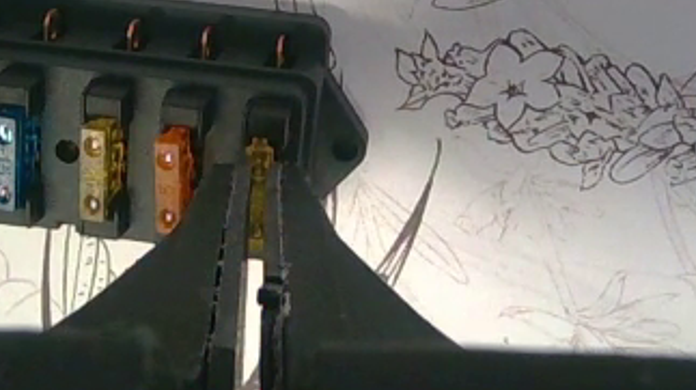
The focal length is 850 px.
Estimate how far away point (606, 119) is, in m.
0.18
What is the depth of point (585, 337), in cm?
19.0
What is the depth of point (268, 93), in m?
0.16
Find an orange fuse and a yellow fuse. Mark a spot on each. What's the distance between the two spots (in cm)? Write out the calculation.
Orange fuse: at (175, 164), depth: about 15.4 cm
Yellow fuse: at (102, 141), depth: about 15.5 cm
Offset in the image plane: about 1.4 cm
Depth offset = 15.5 - 15.4 = 0.1 cm
Total distance = sqrt(offset in the image plane^2 + depth offset^2) = sqrt(1.4^2 + 0.1^2) = 1.4 cm
